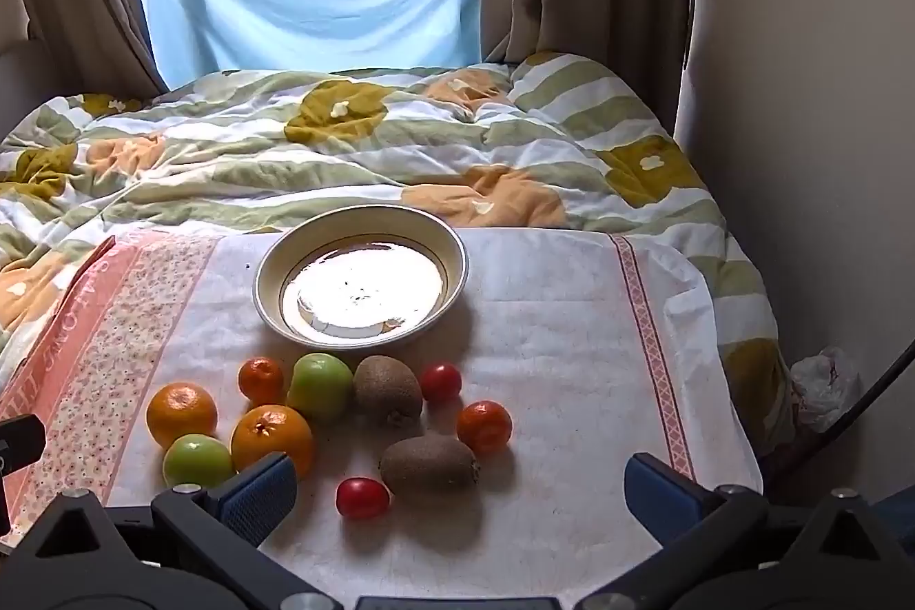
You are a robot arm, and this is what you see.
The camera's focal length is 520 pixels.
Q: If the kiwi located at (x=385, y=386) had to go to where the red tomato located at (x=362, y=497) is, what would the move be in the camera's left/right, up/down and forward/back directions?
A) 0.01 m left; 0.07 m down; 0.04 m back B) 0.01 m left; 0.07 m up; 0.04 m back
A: A) 0.01 m left; 0.07 m down; 0.04 m back
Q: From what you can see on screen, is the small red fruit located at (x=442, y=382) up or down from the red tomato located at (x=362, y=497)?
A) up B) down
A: A) up
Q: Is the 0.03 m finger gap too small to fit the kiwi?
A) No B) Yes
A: B) Yes
